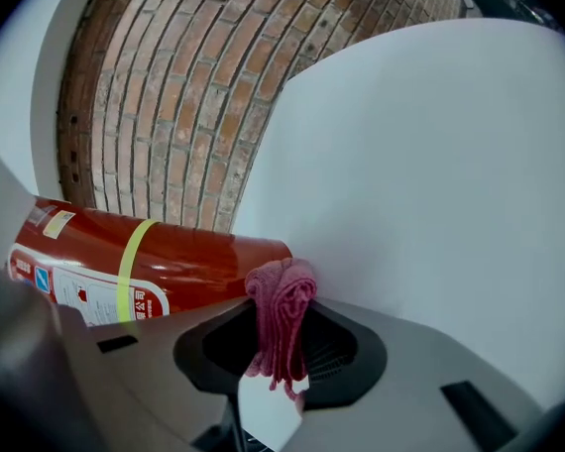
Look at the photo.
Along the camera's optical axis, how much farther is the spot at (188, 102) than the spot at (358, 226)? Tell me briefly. By about 18.5 centimetres.
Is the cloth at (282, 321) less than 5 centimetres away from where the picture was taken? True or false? false
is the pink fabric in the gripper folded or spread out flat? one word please folded
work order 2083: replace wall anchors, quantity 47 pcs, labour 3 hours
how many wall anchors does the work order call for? it calls for 47 pcs.
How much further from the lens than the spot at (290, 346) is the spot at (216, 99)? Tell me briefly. Roughly 21.6 centimetres.
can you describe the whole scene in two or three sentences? a wide-angle view looks past a gripper with black fingertips that has a bunch of pink fabric between them. a red cylinder with a label and a yellow-green band is on the left, next to a large smooth white surface. a brick wall fills the upper part of the background.
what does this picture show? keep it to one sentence a gripper is holding a piece of pink fabric in front of a white surface, with a red cylinder and a brick wall nearby.
